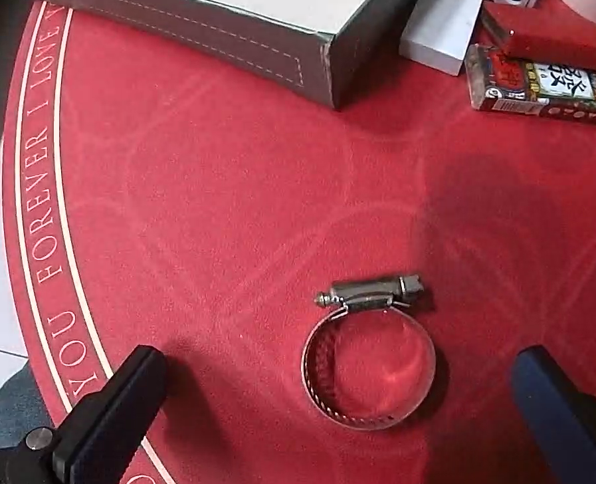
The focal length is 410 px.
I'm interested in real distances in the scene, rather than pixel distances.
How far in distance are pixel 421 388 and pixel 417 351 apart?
11mm

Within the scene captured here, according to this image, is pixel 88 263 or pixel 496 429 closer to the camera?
pixel 496 429

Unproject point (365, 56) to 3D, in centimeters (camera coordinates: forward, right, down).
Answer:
(12.3, 2.1, -6.1)

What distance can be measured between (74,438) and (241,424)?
0.053 m

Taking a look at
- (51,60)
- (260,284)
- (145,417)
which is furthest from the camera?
(51,60)

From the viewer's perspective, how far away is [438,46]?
121 millimetres

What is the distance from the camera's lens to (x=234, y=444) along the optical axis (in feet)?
0.360

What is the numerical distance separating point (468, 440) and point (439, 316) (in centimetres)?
3.9

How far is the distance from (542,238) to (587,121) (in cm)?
5.3

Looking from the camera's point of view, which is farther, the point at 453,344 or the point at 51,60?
the point at 51,60

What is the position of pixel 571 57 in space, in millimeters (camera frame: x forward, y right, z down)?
(111, 96, -66)

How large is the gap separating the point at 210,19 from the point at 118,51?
0.060 m

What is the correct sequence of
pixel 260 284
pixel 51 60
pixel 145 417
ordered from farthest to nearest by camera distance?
pixel 51 60, pixel 260 284, pixel 145 417

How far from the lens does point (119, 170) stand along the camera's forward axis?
13.3 cm

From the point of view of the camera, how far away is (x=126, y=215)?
5.08 inches

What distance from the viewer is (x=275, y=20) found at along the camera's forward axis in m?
0.098

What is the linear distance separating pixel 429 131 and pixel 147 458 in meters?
0.139

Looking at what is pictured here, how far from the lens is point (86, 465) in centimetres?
6.6

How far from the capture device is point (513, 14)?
11.5 cm

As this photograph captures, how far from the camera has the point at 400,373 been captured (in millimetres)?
110

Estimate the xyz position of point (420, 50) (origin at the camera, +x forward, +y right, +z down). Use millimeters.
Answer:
(125, 41, -66)

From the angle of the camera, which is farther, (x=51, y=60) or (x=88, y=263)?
(x=51, y=60)

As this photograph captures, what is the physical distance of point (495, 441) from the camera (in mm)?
101
